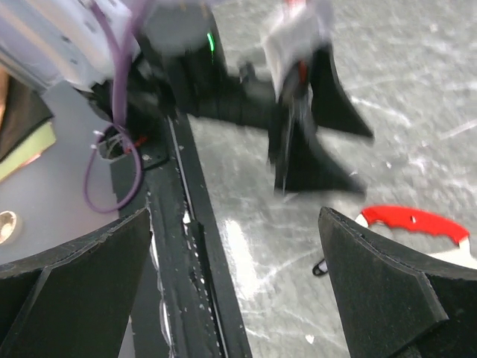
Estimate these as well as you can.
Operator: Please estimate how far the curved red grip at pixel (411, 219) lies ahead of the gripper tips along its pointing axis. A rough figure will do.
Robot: around 11 centimetres
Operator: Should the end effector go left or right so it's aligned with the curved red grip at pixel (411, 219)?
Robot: right
